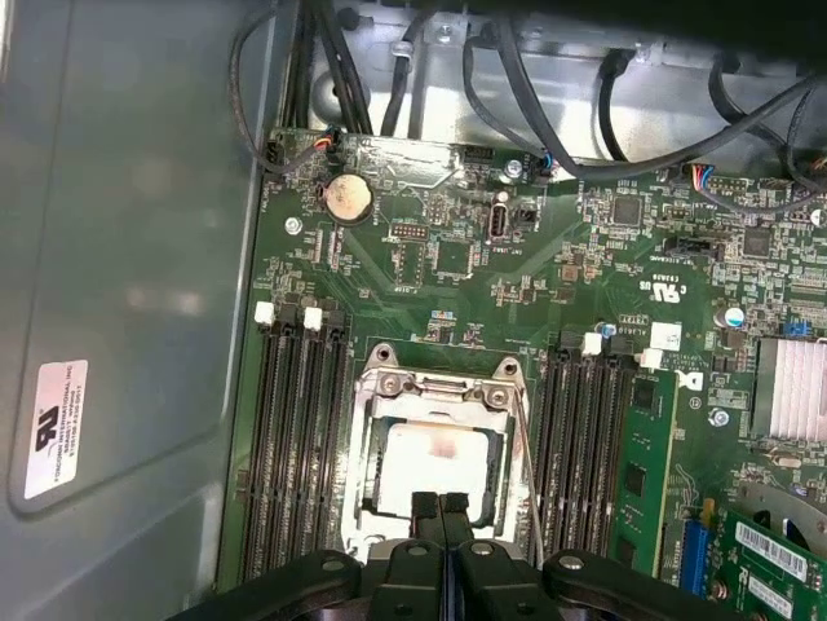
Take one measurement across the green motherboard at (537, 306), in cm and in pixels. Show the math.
Actual size ~ 16.4 cm
Edges: (524, 550), (545, 170)
Size in the image = sqrt((545 - 524)**2 + (550 - 170)**2) = 381 px
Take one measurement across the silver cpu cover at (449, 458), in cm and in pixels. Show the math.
Actual size ~ 7.6 cm
Edges: (349, 449), (522, 466)
Size in the image = sqrt((522 - 349)**2 + (466 - 449)**2) = 174 px
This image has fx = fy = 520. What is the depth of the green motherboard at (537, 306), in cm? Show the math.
Distance = focal length * actual size / size in the image = 520 * 16.4 / 381 = 22.4 cm
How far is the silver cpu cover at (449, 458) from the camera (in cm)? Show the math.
Distance = focal length * actual size / size in the image = 520 * 7.6 / 174 = 22.7 cm
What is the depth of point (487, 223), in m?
0.23
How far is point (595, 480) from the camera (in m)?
0.22
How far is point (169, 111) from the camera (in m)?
0.15
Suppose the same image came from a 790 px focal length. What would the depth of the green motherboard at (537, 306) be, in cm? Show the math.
Distance = focal length * actual size / size in the image = 790 * 16.4 / 381 = 34.0 cm
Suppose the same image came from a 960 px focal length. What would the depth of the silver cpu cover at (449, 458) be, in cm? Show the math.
Distance = focal length * actual size / size in the image = 960 * 7.6 / 174 = 41.9 cm
